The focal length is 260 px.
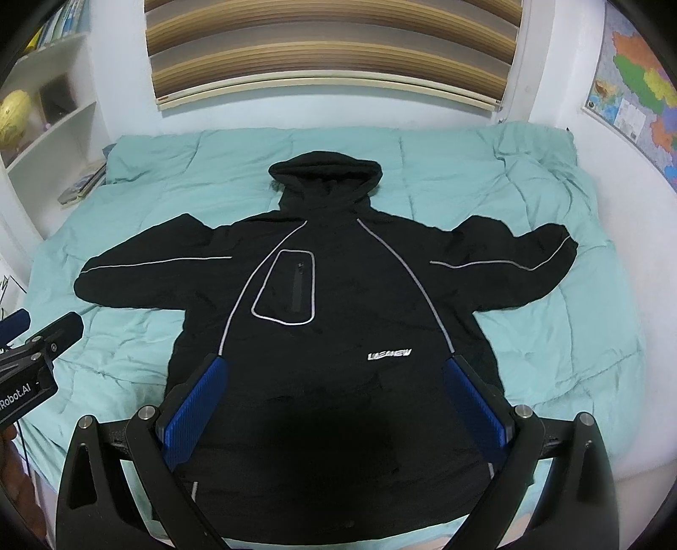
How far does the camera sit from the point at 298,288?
19.00 inches

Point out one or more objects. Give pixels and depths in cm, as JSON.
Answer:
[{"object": "big black jacket", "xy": [339, 322], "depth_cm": 44.7}, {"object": "green bed cover", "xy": [550, 347], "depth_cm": 42.2}]

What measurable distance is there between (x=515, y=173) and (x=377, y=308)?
714 mm

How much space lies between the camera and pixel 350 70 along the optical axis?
2.247 feet

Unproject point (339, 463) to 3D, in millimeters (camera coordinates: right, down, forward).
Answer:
(2, 238, 299)

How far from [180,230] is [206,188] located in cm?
22.3

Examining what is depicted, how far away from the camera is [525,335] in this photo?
17.71 inches

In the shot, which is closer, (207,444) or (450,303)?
(207,444)

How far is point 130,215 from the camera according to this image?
0.597 meters

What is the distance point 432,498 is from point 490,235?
0.540 metres

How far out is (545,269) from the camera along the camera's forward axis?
20.43 inches

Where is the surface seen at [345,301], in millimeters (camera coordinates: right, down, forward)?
(15, 26, 472)

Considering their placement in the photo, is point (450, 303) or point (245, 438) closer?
point (245, 438)

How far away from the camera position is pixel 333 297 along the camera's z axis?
477mm

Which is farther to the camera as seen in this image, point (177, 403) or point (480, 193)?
point (480, 193)

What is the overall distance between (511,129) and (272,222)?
0.977m

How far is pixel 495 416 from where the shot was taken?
66 millimetres

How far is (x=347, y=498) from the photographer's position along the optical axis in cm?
26.5
